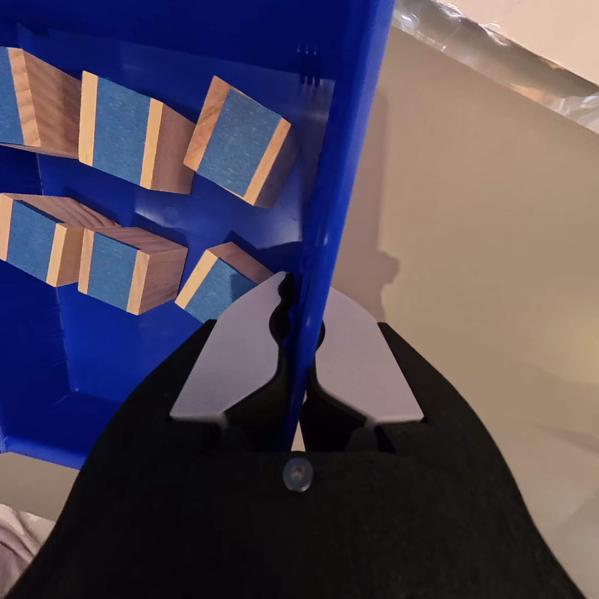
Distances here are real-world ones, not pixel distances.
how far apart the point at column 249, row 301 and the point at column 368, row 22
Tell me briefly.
Just about 89 mm.
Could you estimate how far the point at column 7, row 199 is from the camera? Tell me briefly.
The point at column 7, row 199 sits about 134 mm away.
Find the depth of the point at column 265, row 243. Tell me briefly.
About 164 mm from the camera.
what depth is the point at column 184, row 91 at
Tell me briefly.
Close to 141 mm.
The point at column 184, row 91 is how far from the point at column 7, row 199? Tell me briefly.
Estimated: 111 mm.
